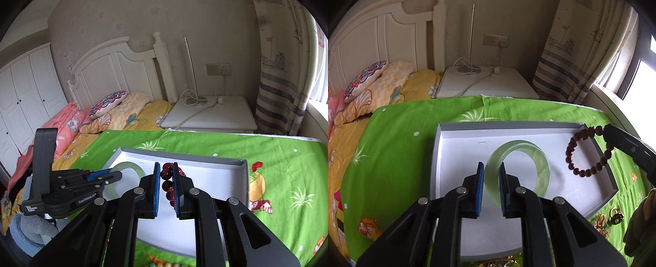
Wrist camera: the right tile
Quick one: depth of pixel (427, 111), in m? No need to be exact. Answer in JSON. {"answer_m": 0.23}
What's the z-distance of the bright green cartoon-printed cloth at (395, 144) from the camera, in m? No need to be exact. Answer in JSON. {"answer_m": 0.17}
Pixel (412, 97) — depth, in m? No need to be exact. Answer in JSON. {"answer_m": 0.52}
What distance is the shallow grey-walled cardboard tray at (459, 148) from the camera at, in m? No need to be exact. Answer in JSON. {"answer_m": 0.18}
